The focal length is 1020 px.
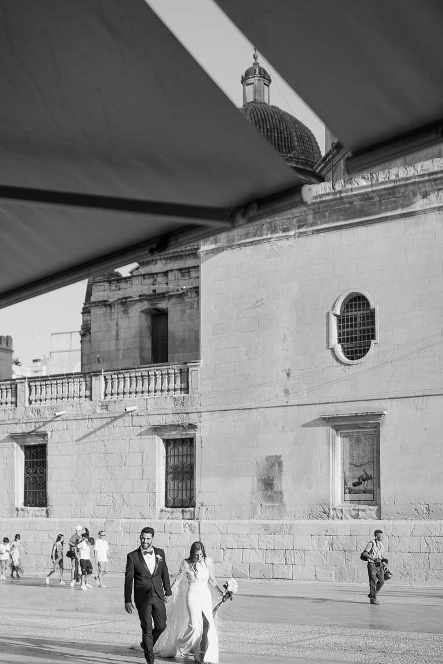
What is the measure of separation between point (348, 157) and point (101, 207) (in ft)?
4.72

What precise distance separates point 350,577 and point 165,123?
74.6 feet

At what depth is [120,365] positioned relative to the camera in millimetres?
40878

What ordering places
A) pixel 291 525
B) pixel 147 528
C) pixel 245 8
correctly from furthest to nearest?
pixel 291 525, pixel 147 528, pixel 245 8

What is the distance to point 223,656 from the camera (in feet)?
43.1

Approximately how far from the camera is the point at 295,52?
4614 mm

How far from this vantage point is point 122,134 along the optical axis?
530 cm

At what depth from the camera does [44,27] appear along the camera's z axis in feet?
15.2

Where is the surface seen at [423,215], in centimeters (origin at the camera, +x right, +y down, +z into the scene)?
(520, -299, 2640)

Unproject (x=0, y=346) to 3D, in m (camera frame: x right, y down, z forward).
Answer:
(-12.02, 0.78, 55.58)

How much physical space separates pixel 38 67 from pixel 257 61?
152ft

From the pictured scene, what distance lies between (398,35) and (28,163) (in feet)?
7.71

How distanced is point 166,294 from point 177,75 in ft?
116

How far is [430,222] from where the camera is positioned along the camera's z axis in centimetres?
2629

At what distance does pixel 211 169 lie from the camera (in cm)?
544

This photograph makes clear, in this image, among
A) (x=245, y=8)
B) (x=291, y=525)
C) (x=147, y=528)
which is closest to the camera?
(x=245, y=8)

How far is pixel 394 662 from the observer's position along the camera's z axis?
12.6m

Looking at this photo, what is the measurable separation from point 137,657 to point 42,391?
2154 centimetres

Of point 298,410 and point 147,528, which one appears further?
point 298,410

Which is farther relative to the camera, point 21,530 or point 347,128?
point 21,530

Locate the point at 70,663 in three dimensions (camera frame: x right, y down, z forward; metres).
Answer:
(-1.88, 4.13, 12.76)

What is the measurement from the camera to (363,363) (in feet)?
88.7

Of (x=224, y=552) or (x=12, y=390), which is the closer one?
(x=224, y=552)
